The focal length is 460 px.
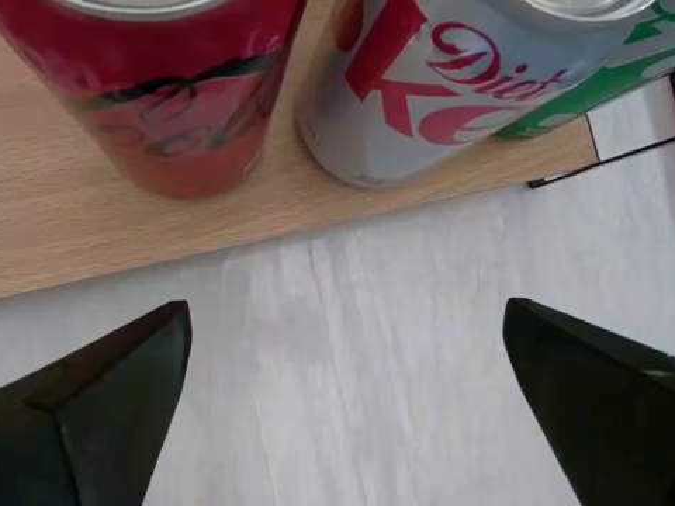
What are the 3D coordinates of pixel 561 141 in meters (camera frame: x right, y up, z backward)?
(0.111, 0.055, -0.232)

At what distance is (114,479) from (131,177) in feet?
0.386

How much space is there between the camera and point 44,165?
169 millimetres

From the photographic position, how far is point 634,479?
0.073 meters

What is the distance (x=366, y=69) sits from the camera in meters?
0.120

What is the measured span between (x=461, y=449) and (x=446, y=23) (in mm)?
223

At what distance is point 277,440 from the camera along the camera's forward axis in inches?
8.86

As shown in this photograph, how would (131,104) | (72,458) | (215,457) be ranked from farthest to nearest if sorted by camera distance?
(215,457) > (131,104) > (72,458)

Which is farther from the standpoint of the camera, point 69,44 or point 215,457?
point 215,457

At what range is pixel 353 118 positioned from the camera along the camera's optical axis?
0.467ft

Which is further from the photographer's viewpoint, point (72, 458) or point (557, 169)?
point (557, 169)

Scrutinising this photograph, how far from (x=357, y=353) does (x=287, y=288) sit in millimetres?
50

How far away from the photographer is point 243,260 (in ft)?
0.754

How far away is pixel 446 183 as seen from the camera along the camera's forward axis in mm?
214

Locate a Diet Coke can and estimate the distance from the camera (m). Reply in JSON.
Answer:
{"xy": [447, 85], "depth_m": 0.107}

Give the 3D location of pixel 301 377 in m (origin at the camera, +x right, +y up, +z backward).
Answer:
(-0.019, -0.063, -0.231)

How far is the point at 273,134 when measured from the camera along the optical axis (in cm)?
19.4

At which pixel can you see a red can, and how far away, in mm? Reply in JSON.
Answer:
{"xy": [173, 99], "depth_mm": 90}

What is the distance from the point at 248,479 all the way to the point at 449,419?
0.110 m
